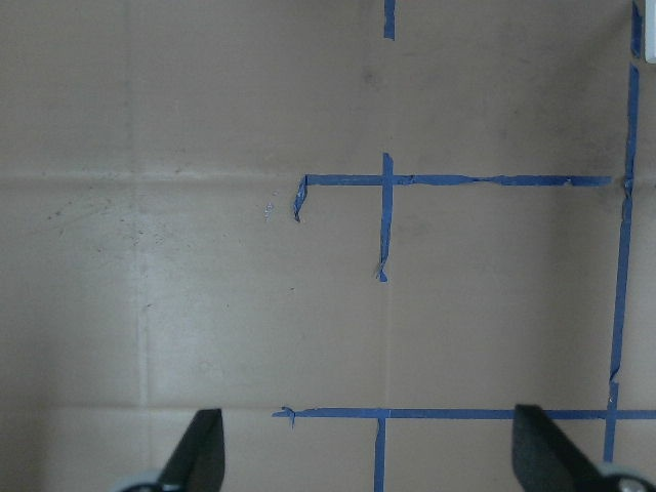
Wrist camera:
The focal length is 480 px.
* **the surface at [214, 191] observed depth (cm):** 47.5
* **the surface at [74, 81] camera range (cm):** 46.4
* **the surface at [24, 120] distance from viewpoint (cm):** 46.9
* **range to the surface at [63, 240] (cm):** 48.1
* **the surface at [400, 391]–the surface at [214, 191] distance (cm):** 27.9
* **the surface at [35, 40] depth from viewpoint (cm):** 46.0
